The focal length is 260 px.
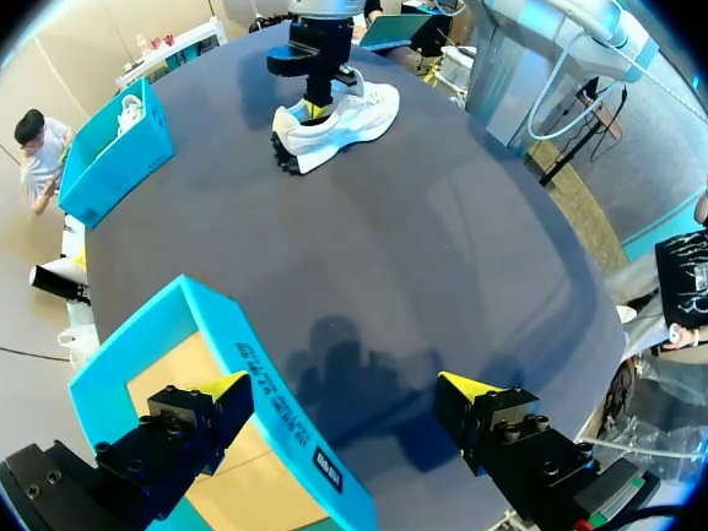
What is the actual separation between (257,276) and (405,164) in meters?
0.32

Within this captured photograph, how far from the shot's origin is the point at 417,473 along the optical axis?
0.28 metres

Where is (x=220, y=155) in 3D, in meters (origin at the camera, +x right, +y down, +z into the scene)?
(-0.275, -0.234, 0.454)

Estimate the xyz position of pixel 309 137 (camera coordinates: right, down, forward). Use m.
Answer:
(-0.068, -0.204, 0.374)

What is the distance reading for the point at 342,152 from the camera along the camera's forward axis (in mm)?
453

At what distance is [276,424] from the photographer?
20.8cm

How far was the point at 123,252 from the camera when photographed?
1.247ft

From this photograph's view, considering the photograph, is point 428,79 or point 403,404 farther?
point 428,79

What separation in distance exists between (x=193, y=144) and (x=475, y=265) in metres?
0.64

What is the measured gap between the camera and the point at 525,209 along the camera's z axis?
1.420ft

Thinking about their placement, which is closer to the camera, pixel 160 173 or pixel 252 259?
pixel 252 259

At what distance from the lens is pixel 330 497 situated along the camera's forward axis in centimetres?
17.5

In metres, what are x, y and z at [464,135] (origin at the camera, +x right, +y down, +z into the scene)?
(0.246, -0.290, 0.487)

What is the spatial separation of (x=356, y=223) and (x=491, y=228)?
24.0cm

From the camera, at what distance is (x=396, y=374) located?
0.33 m

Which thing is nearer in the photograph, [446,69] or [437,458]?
[437,458]

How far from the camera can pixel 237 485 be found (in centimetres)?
25.6

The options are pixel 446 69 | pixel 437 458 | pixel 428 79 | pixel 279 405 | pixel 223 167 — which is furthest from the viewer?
pixel 428 79

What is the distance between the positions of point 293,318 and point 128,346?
242 millimetres

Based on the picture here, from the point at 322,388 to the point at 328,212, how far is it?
0.873ft

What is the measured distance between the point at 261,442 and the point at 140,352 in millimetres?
217

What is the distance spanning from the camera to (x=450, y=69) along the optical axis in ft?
4.34

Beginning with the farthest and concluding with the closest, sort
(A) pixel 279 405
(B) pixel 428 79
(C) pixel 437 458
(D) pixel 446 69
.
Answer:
(B) pixel 428 79, (D) pixel 446 69, (C) pixel 437 458, (A) pixel 279 405
